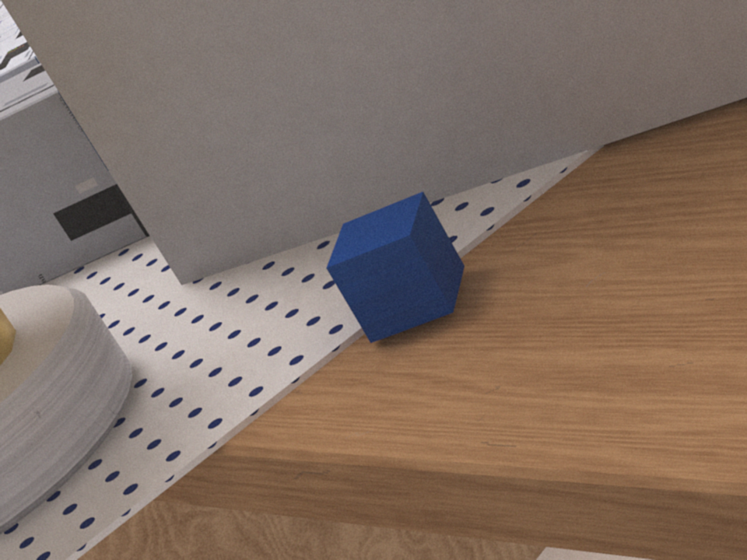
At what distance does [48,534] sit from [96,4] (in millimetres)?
187

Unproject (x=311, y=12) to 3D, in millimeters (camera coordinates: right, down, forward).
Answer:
(-21, -89, 586)

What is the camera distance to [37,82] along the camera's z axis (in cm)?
73.9

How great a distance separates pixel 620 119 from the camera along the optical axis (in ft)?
1.885

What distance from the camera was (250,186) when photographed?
632 millimetres

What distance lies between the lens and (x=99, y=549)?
1.340 metres

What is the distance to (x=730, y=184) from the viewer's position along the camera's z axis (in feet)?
1.695

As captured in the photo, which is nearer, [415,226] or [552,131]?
[415,226]

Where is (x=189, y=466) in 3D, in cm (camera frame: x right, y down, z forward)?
(-5.6, 5.6, 53.2)

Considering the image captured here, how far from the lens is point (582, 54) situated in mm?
566

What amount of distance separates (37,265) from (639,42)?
303 mm

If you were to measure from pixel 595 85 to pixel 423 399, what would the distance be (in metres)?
0.134

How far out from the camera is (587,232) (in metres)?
0.537

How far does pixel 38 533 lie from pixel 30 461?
0.078 feet

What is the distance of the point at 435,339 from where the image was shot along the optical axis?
20.70 inches

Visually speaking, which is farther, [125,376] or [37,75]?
[37,75]

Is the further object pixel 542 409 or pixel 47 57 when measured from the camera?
pixel 47 57
